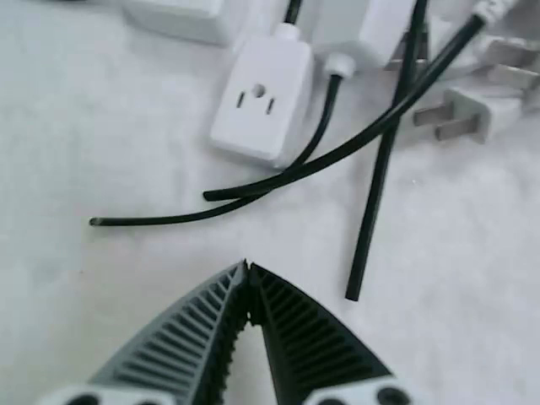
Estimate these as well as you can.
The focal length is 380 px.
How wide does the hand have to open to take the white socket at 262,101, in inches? Roughly 1.1 inches.
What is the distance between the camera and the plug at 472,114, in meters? Roughly 0.116 meters from the viewpoint.
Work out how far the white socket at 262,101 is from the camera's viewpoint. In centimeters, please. 12.5 centimeters.
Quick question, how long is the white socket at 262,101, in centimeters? About 4.9 centimeters.
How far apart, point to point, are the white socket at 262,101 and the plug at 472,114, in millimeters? Close to 64 millimeters.
